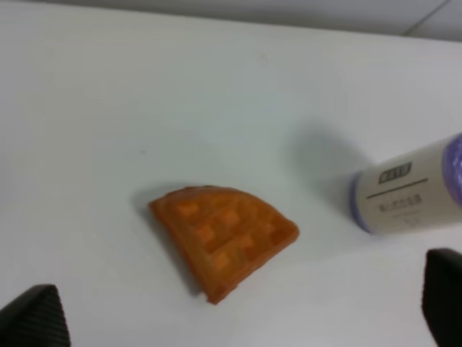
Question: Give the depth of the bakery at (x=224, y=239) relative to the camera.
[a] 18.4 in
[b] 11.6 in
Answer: b

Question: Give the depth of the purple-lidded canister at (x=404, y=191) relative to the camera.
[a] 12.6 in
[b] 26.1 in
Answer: a

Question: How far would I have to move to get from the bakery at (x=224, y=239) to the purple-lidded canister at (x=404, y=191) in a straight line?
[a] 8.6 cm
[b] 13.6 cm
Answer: b

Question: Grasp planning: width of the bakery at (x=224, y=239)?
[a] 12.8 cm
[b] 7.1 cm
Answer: b

